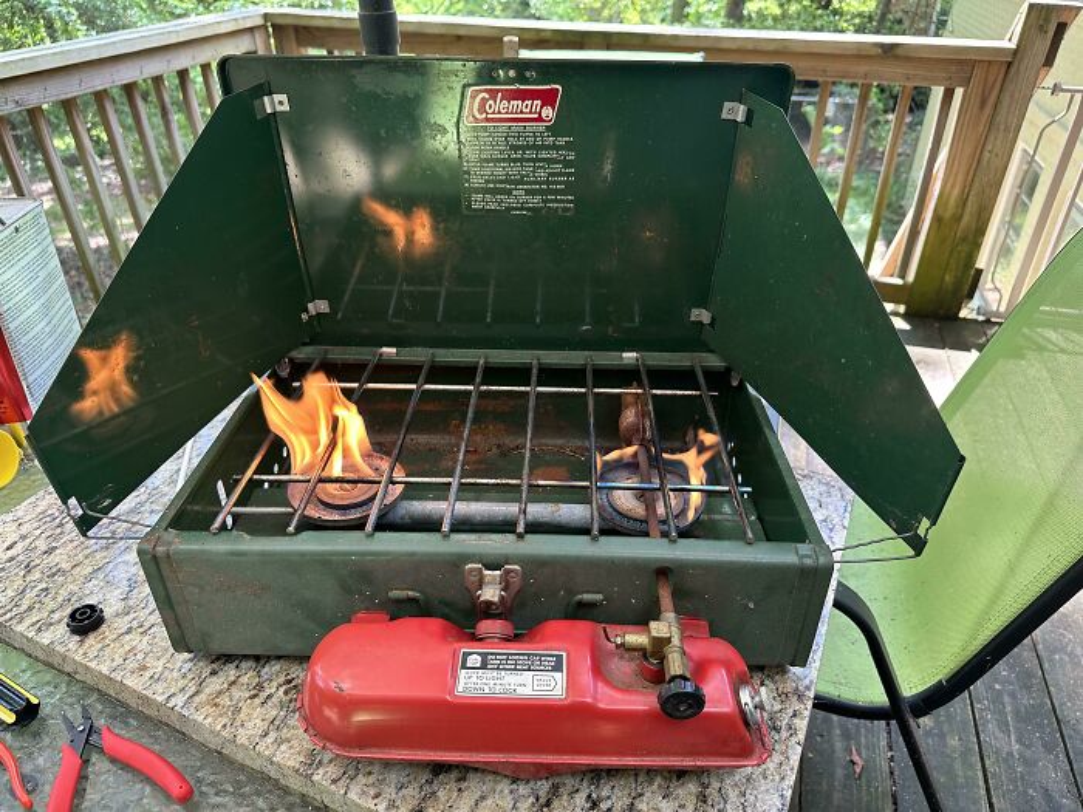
The real-world distance between the red object on counter at <522, 701> and the metal grill grate at <526, 453> is approximately 7 in.
The z-distance from the camera to the red object on counter at <522, 701> is 22 in.
A ruler laid along the red object on counter at <522, 701> would read about 11 in.
Measured end to end, the burner cap at <347, 495> is approximately 3 in.
Seen from the camera, the metal grill grate lies at a depth of 27 in.
